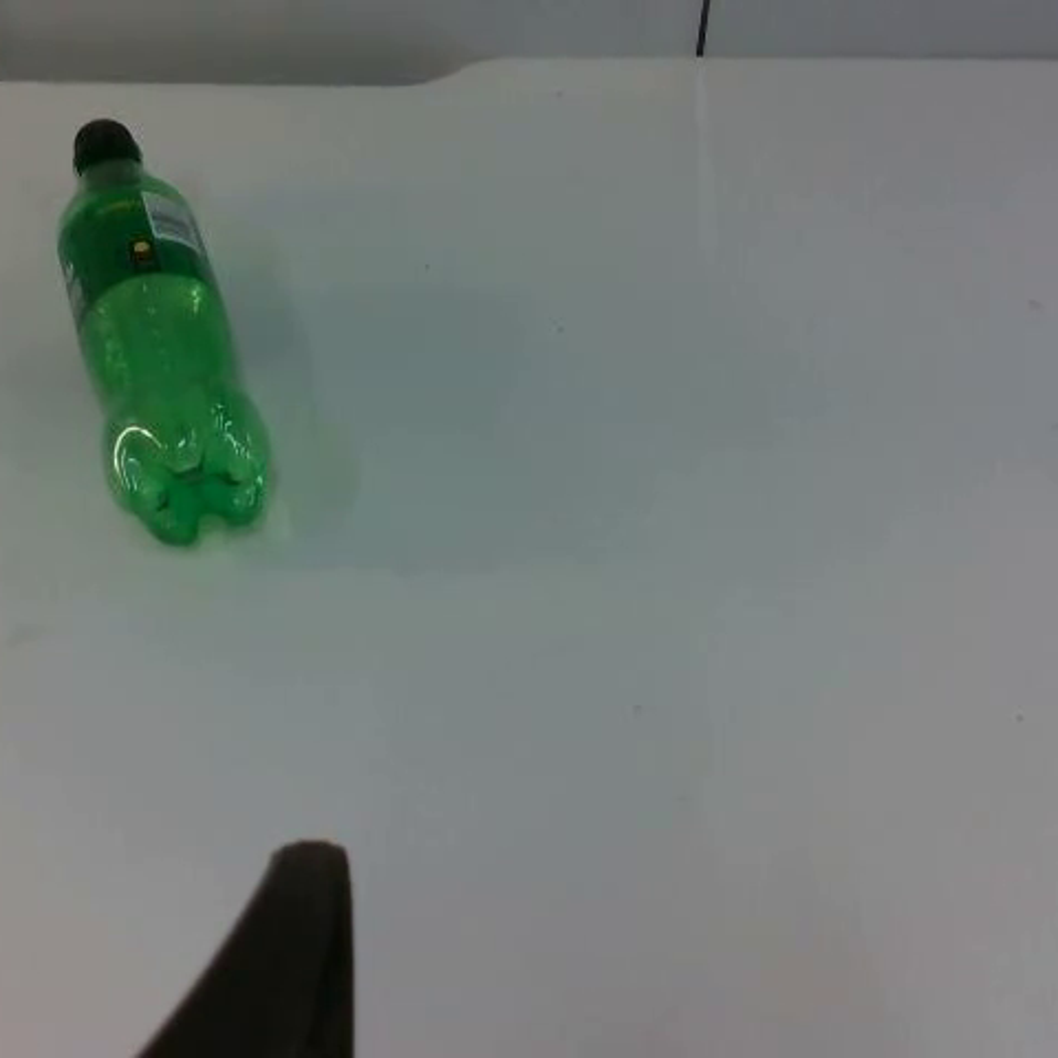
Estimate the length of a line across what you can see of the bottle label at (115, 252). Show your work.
Actual span ≈ 5.6 cm
Opposite edges: (63, 268), (196, 228)
Apparent span = √((196 − 63)² + (268 − 228)²) = 139 px
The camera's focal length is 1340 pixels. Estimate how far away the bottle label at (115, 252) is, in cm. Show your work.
Depth = focal length × actual span / apparent span = 1340 × 5.6 / 139 = 54.0 cm
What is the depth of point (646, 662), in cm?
47.4
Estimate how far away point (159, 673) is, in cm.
48.0
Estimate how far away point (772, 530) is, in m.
0.510
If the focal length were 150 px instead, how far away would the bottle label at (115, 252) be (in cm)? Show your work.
Depth = focal length × actual span / apparent span = 150 × 5.6 / 139 = 6.0 cm
